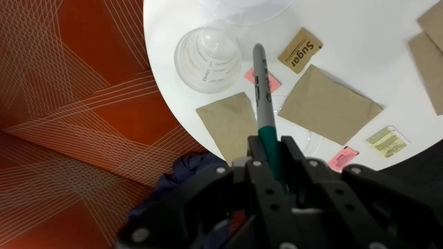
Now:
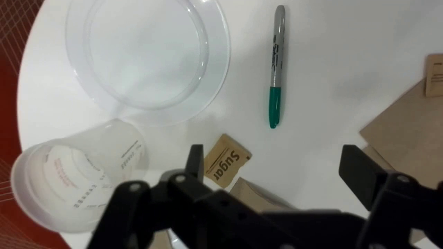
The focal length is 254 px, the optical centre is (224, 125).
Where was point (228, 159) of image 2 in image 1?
[304, 48]
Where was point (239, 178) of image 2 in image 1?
[310, 65]
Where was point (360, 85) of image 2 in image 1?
out of view
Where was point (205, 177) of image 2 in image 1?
[284, 65]
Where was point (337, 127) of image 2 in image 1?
[398, 17]
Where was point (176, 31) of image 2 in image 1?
out of view
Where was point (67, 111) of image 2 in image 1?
[180, 15]
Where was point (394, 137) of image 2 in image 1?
out of view
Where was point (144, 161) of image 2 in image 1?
[237, 54]
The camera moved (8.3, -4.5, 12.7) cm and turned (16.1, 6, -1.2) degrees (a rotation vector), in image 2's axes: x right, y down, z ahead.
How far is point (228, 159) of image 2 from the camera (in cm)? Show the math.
Same point in image 1: (304, 48)
Lens distortion: small
With the camera's turn undone = (304, 48) rotated by (-16.1, -6, 1.2) degrees = (274, 124)
Disparity in x = 274 - 228 = 46 px
Pixels from centre = 274 - 224 = 50 px
Depth = (focal length · move right - pixels from centre · move ahead) / disparity = (254 · 8.3 - 50 · 12.7) / 46 = (2108.2 - 635) / 46 = 1473.2 / 46 = 32.0 cm
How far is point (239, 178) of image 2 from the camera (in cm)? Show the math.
Same point in image 1: (310, 65)
Lens distortion: small
With the camera's turn undone = (310, 65) rotated by (-16.1, -6, 1.2) degrees = (280, 140)
Disparity in x = 280 - 239 = 41 px
Pixels from centre = 280 - 224 = 56 px
Depth = (focal length · move right - pixels from centre · move ahead) / disparity = (254 · 8.3 - 56 · 12.7) / 41 = (2108.2 - 711.2) / 41 = 1397 / 41 = 34.1 cm
